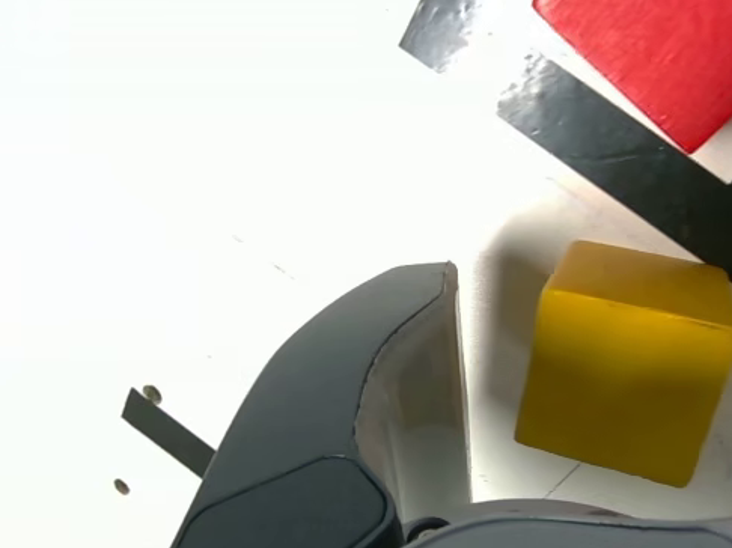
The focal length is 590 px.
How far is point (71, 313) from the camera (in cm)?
23.7
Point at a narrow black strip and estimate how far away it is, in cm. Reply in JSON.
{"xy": [142, 413], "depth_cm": 24.5}
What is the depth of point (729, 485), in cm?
16.9
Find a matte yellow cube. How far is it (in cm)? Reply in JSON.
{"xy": [637, 328], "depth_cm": 11.9}
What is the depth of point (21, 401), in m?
0.271
